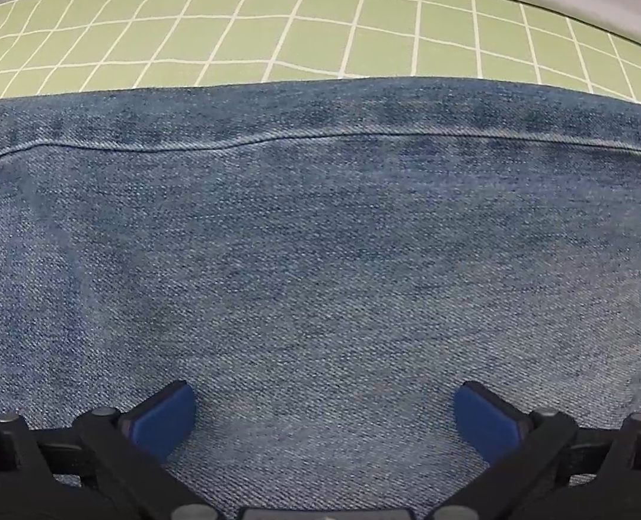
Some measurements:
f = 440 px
For the log: distance between pixel (182, 516) and the white grid at (267, 25)?
Answer: Around 26.7 cm
How far from the camera would you say pixel (541, 17) is?
Answer: Around 26.3 cm
Checking: how far is the white grid at (267, 25) from my camera right now?
Answer: Around 24.8 cm
Depth ordering question: pixel (182, 516) in front of pixel (391, 2) relative to the camera? Write 1 for yes and 0 for no.
Answer: 1
